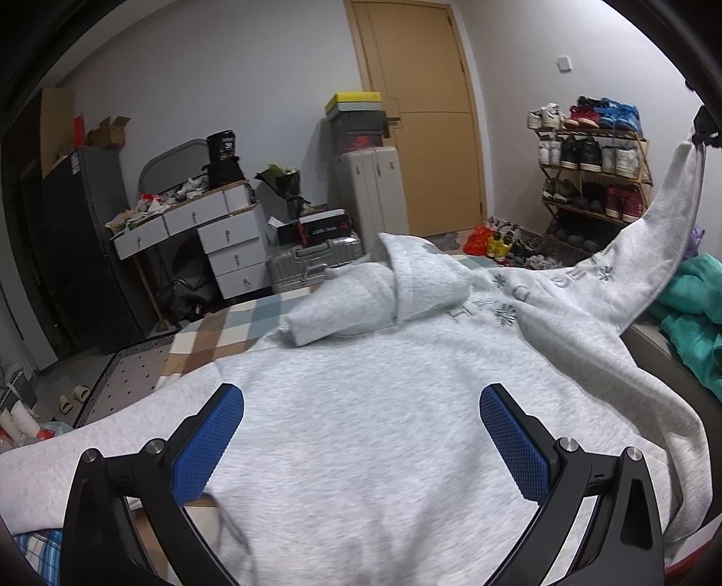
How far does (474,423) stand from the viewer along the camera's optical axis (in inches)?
10.73

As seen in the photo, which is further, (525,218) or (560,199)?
(525,218)

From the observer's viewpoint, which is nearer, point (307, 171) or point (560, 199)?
point (560, 199)

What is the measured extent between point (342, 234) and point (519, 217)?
160.7 cm

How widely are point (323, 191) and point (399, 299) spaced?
5.446 ft

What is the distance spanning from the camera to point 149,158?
4.589 feet

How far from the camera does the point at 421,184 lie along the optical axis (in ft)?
6.38

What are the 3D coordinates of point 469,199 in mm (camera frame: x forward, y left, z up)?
(2061, -899, 891)

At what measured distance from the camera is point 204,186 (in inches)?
56.04

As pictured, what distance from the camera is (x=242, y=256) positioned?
1.48 meters

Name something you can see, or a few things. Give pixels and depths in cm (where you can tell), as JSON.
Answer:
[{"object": "light grey hoodie", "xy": [384, 406]}, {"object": "checked sheet", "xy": [217, 334]}, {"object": "drawer desk", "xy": [230, 232], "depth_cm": 140.2}]

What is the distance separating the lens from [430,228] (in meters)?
2.12

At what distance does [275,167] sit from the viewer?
1.54 meters

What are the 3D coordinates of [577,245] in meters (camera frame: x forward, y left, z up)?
(1.194, -1.227, 0.350)

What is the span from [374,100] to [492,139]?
50.38 inches

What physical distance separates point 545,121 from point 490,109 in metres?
0.95

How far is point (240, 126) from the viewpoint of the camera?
1494mm
